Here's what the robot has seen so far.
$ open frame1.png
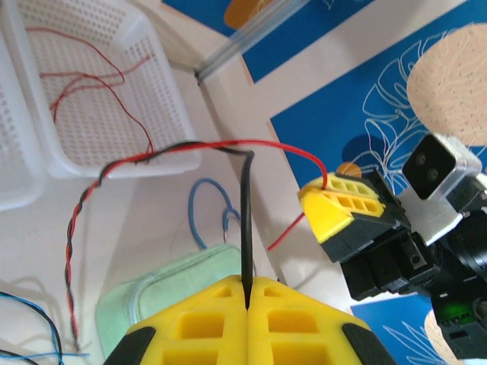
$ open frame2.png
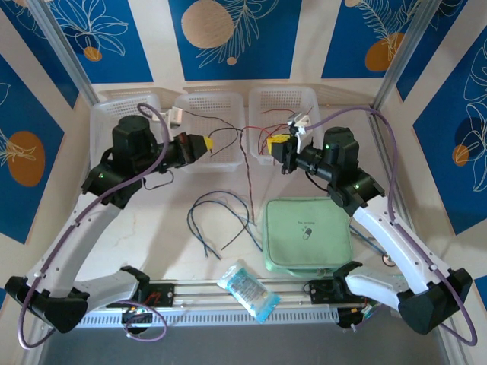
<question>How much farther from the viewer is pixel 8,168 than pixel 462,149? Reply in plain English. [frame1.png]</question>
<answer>That's about 116 millimeters.</answer>
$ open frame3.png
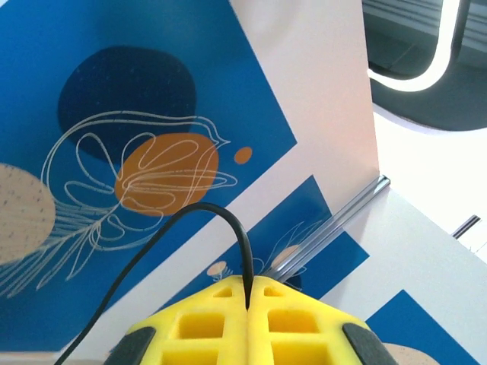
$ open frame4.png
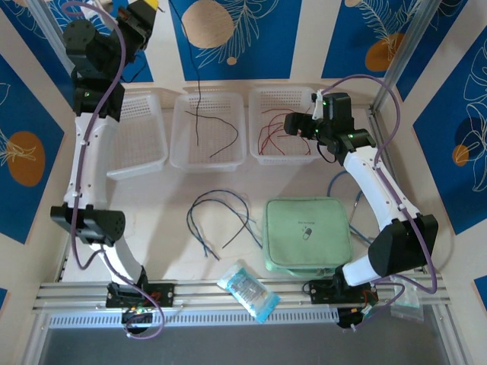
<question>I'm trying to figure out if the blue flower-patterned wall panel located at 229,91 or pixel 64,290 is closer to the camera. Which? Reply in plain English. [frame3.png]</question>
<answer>Should be the blue flower-patterned wall panel located at 229,91.</answer>
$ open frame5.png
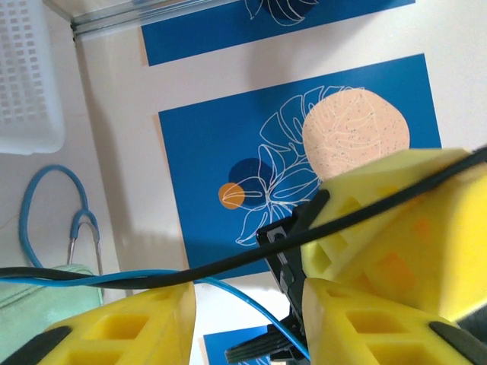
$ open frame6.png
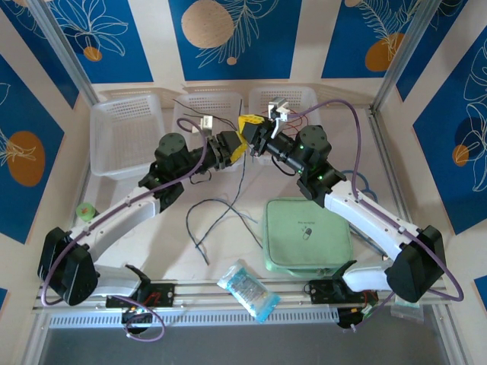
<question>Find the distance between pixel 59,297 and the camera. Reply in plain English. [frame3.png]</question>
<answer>About 484 millimeters.</answer>
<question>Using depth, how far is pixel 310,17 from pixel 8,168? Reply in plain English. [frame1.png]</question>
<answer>Estimated: 720 millimeters.</answer>
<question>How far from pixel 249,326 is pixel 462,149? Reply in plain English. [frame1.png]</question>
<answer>Just about 229 millimeters.</answer>
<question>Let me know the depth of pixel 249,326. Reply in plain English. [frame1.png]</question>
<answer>It's 64 millimeters away.</answer>
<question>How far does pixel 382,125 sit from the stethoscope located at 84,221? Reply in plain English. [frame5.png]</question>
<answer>Around 648 millimeters.</answer>
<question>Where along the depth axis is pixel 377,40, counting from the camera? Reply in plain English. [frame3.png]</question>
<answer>Around 2592 millimeters.</answer>
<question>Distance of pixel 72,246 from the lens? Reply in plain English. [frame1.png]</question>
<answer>Close to 417 millimeters.</answer>
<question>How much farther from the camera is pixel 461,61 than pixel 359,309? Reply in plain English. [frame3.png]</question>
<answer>1377 millimeters, approximately.</answer>
